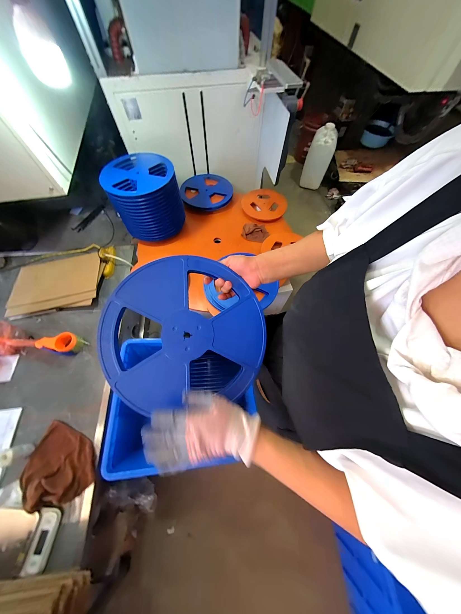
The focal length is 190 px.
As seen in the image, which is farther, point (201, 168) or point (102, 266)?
point (201, 168)

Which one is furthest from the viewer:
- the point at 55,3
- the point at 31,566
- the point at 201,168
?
the point at 201,168

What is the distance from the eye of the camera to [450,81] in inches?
47.02

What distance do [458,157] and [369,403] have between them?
23.1cm

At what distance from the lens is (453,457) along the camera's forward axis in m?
0.138

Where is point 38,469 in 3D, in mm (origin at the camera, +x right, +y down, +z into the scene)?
(-656, 554, 665)

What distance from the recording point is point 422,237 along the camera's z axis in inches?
7.16

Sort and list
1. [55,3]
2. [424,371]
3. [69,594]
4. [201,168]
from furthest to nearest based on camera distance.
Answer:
1. [201,168]
2. [55,3]
3. [69,594]
4. [424,371]

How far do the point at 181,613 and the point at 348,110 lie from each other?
3580mm

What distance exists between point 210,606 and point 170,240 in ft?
5.766

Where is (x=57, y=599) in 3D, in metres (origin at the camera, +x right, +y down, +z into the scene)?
(-0.429, 0.724, 0.481)

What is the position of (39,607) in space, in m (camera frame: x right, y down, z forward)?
(-0.453, 0.713, 0.461)

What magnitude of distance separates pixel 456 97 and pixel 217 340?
94.67 inches

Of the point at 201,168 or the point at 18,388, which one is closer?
the point at 18,388

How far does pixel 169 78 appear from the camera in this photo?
0.937 metres

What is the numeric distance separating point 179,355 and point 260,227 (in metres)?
0.962

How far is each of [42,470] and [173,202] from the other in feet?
3.832

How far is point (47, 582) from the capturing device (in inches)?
20.93

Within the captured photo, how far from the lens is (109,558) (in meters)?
0.804

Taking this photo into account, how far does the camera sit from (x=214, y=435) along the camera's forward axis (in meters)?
0.298

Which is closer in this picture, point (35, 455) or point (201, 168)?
point (35, 455)

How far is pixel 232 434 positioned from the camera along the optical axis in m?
0.298

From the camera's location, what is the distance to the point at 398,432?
0.544 feet
